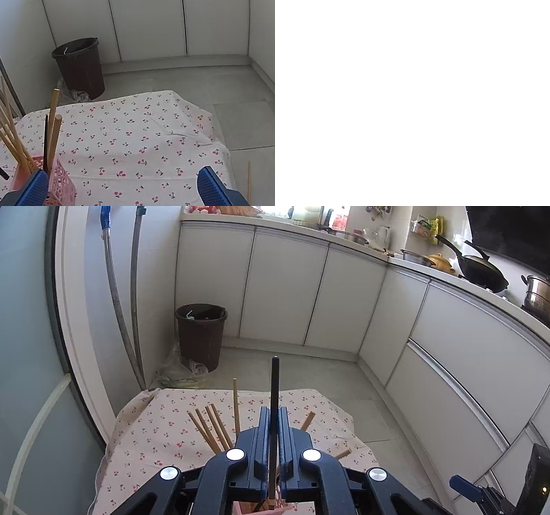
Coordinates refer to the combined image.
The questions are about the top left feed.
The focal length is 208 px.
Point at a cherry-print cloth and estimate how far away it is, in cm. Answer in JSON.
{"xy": [144, 179], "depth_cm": 37.2}
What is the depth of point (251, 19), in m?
0.934
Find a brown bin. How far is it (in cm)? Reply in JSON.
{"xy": [79, 66], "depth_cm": 101.3}
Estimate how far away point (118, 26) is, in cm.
112.5
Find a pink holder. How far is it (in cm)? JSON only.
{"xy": [60, 189], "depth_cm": 30.9}
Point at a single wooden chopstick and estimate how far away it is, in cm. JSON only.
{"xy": [249, 179], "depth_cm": 57.9}
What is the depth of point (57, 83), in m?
1.244
